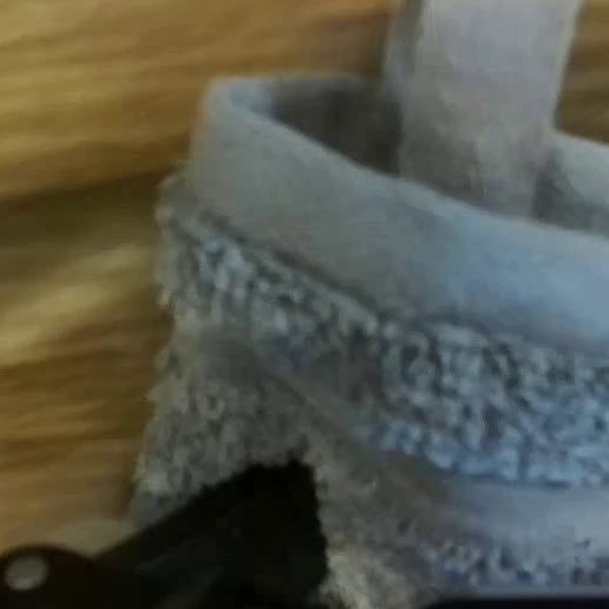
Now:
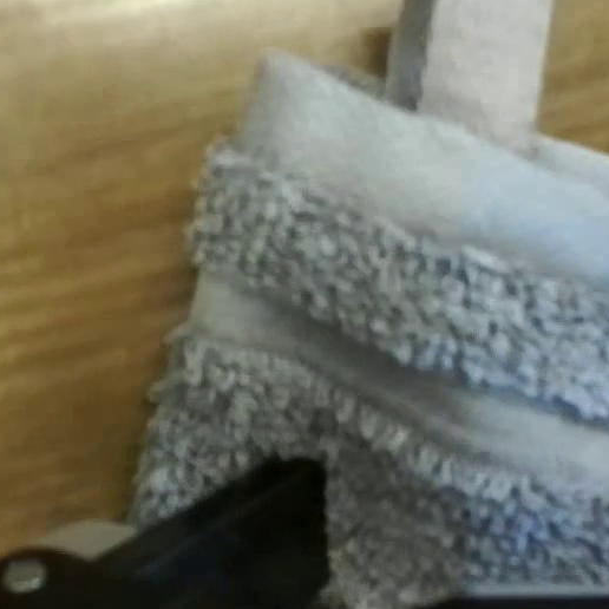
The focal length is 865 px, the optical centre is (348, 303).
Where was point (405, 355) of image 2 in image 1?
moved
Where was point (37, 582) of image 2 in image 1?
on the gripper
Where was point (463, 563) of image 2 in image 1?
on the gripper
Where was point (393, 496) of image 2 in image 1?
on the gripper
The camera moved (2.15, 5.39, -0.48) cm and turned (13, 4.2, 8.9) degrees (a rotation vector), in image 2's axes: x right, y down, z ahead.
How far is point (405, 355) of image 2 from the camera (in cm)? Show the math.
Match in image 1: it moved, so can't triangulate
Depth by eye ≈ 12.2 cm
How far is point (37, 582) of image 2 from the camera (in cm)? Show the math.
Match in image 1: it moves with the camera, so can't triangulate
Depth by eye ≈ 9.5 cm
